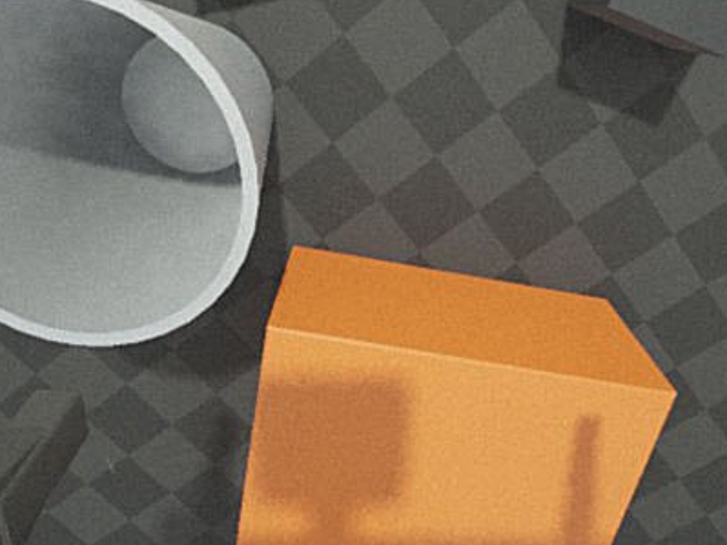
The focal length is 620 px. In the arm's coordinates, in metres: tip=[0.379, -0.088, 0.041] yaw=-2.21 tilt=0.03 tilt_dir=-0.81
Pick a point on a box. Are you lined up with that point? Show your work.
Box: pixel (440, 432)
Spot straight below the gripper: (401, 171)
Offset right in the image ~ 0.011 m
Offset up in the image ~ -0.064 m
Image right, in the arm's axes = (cos(yaw), sin(yaw)) = (cos(-2.21), sin(-2.21)) = (-0.597, -0.803)
Image up, in the arm's axes = (-sin(yaw), cos(yaw)) = (0.803, -0.597)
Move = offset right * image right + offset up * image up = 0.011 * (-0.597, -0.803) + (-0.064) * (0.803, -0.597) = (-0.058, 0.029) m
New position = tip + move = (0.379, -0.088) + (-0.058, 0.029) = (0.321, -0.059) m
Length of the move = sqrt((-0.058)**2 + 0.029**2) = 0.065 m
Lined up (within 0.02 m)? 0.065 >= 0.02, so no
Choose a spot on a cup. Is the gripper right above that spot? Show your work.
Cup: pixel (81, 155)
Spot straight below the gripper: (401, 171)
Offset right in the image ~ -0.096 m
Offset up in the image ~ 0.012 m
Image right, in the arm's axes = (cos(yaw), sin(yaw)) = (cos(-2.21), sin(-2.21)) = (-0.597, -0.803)
Image up, in the arm's axes = (-sin(yaw), cos(yaw)) = (0.803, -0.597)
Move = offset right * image right + offset up * image up = -0.096 * (-0.597, -0.803) + 0.012 * (0.803, -0.597) = (0.067, 0.070) m
New position = tip + move = (0.379, -0.088) + (0.067, 0.070) = (0.446, -0.018) m
Length of the move = sqrt(0.067**2 + 0.070**2) = 0.097 m
Lined up (within 0.02 m)? 0.097 >= 0.02, so no
